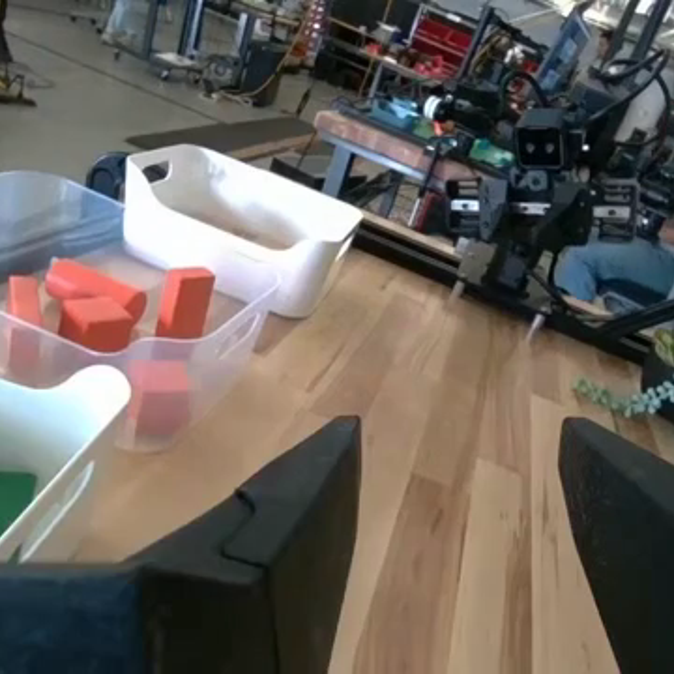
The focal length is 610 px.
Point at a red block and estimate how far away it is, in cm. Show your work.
Pixel: (190, 283)
Endpoints: (161, 298), (207, 307)
Span in the image = sqrt((207 - 161)^2 + (307 - 298)^2) = 47 px
True span ≈ 3.0 cm
Distance = focal length * true span / span in the image = 610 * 3.0 / 47 = 38.9 cm
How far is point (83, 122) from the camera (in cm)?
344.4
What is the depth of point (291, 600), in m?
0.06
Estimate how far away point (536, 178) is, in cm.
58.8
